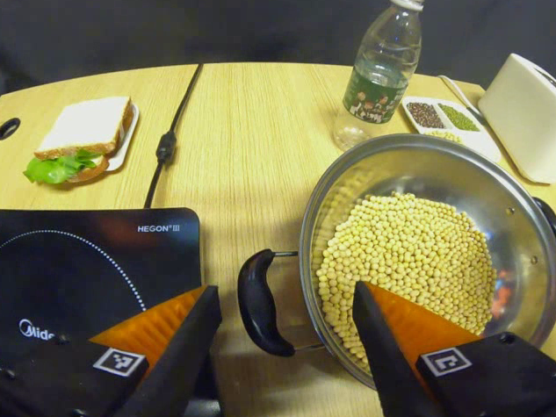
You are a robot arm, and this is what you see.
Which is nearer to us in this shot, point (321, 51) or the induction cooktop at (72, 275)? That would be the induction cooktop at (72, 275).
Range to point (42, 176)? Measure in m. It's about 0.220 m away.
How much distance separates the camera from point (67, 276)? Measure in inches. 6.0 in, roughly.
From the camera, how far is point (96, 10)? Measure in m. Close to 0.298 m.
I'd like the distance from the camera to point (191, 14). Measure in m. Its depth is about 0.362 m.
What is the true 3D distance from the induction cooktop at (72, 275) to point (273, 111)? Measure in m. Roughly 0.310 m.
